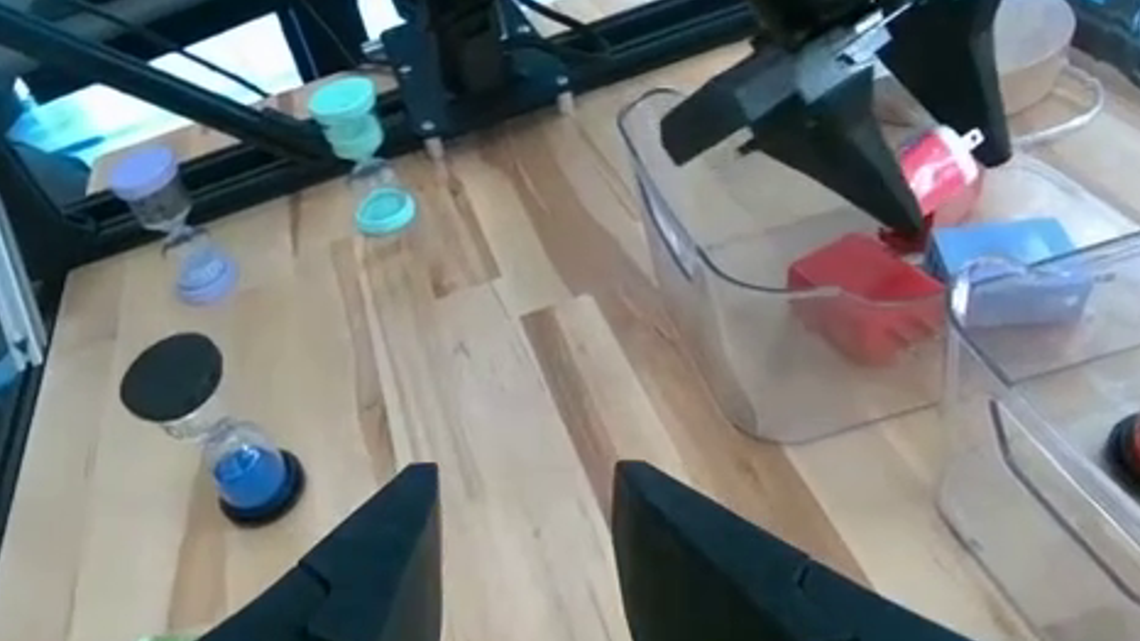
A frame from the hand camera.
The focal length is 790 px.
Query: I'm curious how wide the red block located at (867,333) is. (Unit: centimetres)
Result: 6.7 cm.
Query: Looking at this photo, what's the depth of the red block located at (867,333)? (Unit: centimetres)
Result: 37.5 cm.
